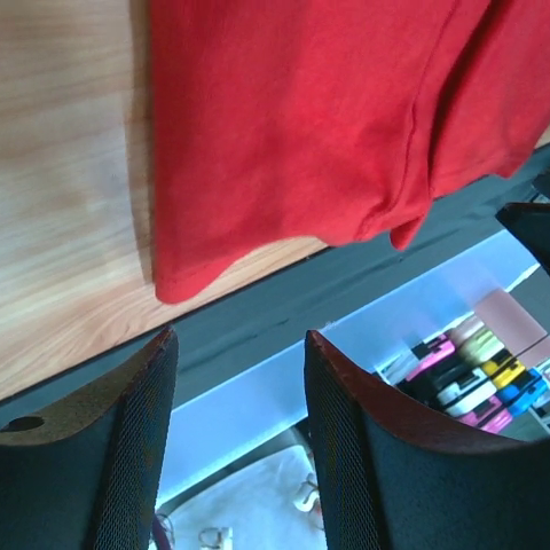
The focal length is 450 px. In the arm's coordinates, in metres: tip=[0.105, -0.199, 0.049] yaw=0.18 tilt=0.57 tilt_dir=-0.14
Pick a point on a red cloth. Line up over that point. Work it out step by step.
Red cloth: pixel (312, 117)
Where the gripper would land: (193, 267)
Error right in the picture ≈ 0.047 m
Error up in the picture ≈ 0.046 m
Picture right, in the arm's axes = (cos(yaw), sin(yaw)) = (cos(0.18), sin(0.18)) = (0.984, 0.179)
Picture up, in the arm's axes = (-sin(yaw), cos(yaw)) = (-0.179, 0.984)
Move = error right · picture right + error up · picture up = 0.047 · (0.984, 0.179) + 0.046 · (-0.179, 0.984) = (0.038, 0.054) m
Goal = tip + move = (0.105, -0.199) + (0.038, 0.054) = (0.143, -0.145) m
Length of the move = √(0.038² + 0.054²) = 0.066 m
Lined up to begin with (within 0.02 m)? 0.066 ≥ 0.02, so no
